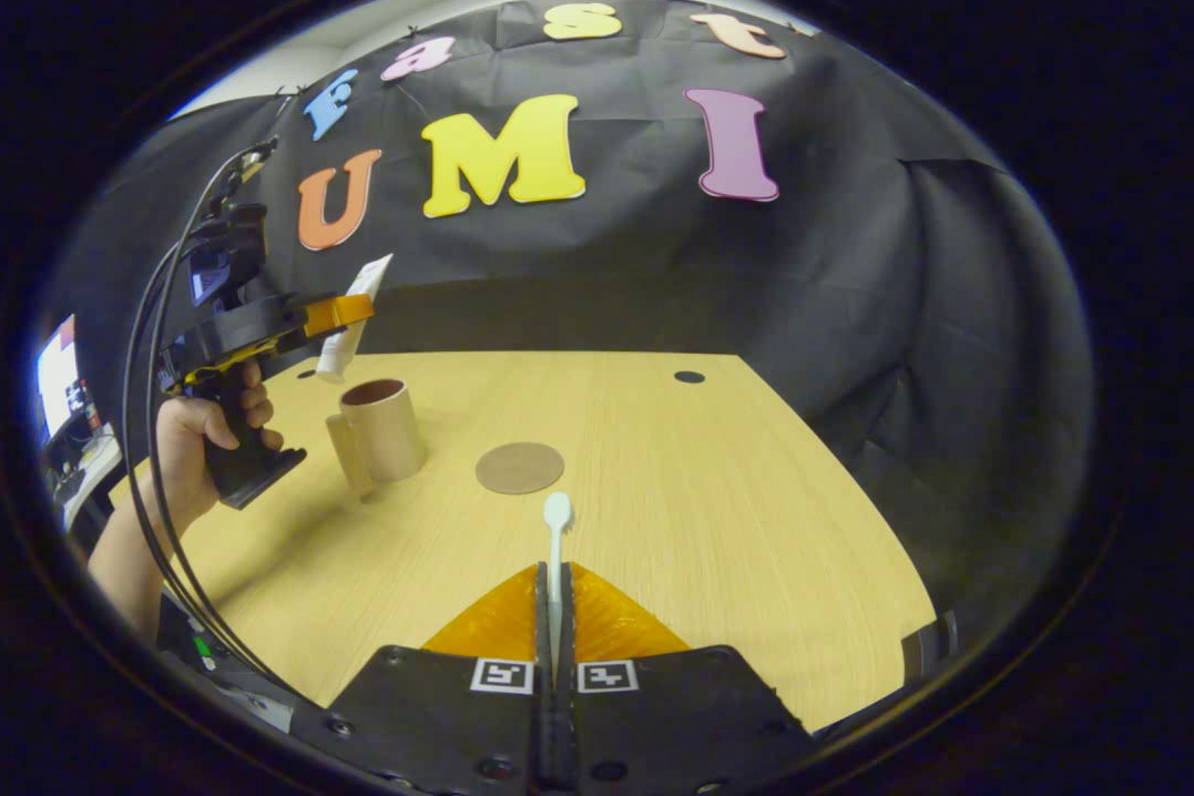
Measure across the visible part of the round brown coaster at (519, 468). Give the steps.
Actual size: about 9.6 cm
Edges: (476, 468), (563, 468)
Apparent size = 563 - 476 = 87 px
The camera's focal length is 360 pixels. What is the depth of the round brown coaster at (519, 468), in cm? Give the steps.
Depth = focal length * actual size / apparent size = 360 * 9.6 / 87 = 39.7 cm
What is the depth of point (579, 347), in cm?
74.4
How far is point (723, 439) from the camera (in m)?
0.401
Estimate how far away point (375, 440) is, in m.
0.328
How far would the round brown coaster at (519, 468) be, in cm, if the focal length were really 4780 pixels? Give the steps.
Depth = focal length * actual size / apparent size = 4780 * 9.6 / 87 = 527.4 cm
